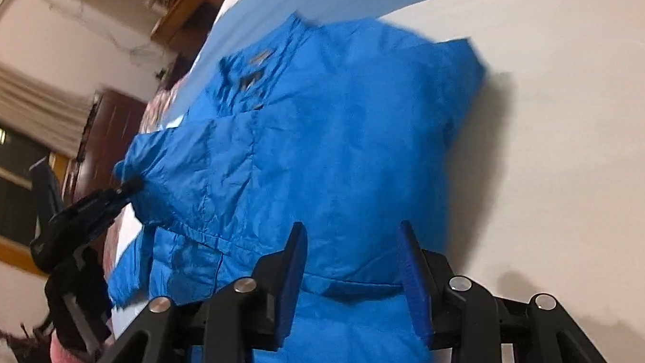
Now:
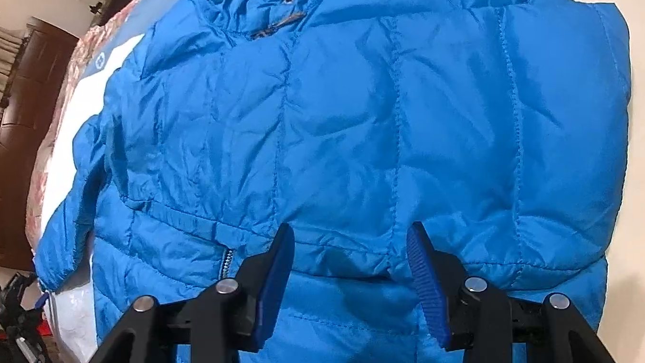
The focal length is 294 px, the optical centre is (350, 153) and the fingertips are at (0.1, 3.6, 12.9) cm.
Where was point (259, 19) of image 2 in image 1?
[240, 109]
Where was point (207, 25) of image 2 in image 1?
[216, 113]
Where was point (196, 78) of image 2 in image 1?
[194, 145]
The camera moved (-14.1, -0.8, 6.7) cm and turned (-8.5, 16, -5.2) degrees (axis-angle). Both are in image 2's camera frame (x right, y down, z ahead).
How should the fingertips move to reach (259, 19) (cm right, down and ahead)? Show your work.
In image 1: (240, 109)
Lens distortion: significant, but it mostly cancels in the depth
With the camera's turn undone = (240, 109) rotated by (8.5, -16, 5.2) degrees = (133, 35)
Disparity in x = 133 − 259 = -126 px
Pixels from centre = 133 − 350 = -217 px
Depth = (focal length × move right − pixels from centre × move ahead) ÷ disparity = (294 × (-14.1) − (-217) × 6.7) ÷ (-126) = (-4145.4 − (-1453.9)) ÷ (-126) = -2691.5 ÷ (-126) = 21.4 cm
Right of the camera ≈ -7.5 cm
Down from the camera ≈ -11.0 cm
Offset = (right, down, depth) − fingertips = (-7.5, -11.0, 21.4) − (0.1, 3.6, 12.9) = (-7.6, -14.6, 8.5) cm
Is that point where the fingertips would close? no
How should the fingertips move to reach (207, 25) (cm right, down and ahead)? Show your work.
In image 1: (216, 113)
Lens distortion: significant, but it mostly cancels in the depth
With the camera's turn undone = (216, 113) rotated by (8.5, -16, 5.2) degrees = (98, 35)
Disparity in x = 98 − 207 = -109 px
Pixels from centre = 98 − 350 = -252 px
Depth = (focal length × move right − pixels from centre × move ahead) ÷ disparity = (294 × (-14.1) − (-252) × 6.7) ÷ (-109) = (-4145.4 − (-1688.4)) ÷ (-109) = -2457 ÷ (-109) = 22.5 cm
Right of the camera ≈ -12.9 cm
Down from the camera ≈ -11.6 cm
Offset = (right, down, depth) − fingertips = (-12.9, -11.6, 22.5) − (0.1, 3.6, 12.9) = (-13.0, -15.2, 9.6) cm
Is that point where the fingertips would close? no
